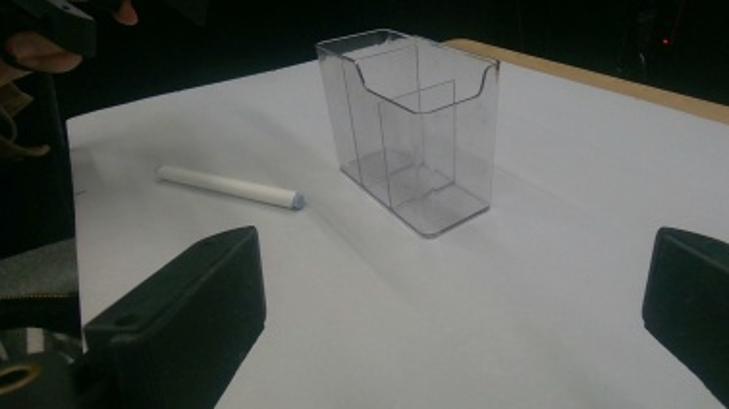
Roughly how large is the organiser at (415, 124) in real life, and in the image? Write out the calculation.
Actual size: about 13.2 cm
Edges: (400, 219), (408, 36)
Size in pixels = sqrt((408 - 400)^2 + (219 - 36)^2) = 183 px
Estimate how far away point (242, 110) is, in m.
0.473
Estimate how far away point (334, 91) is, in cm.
29.5
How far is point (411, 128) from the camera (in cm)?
22.8
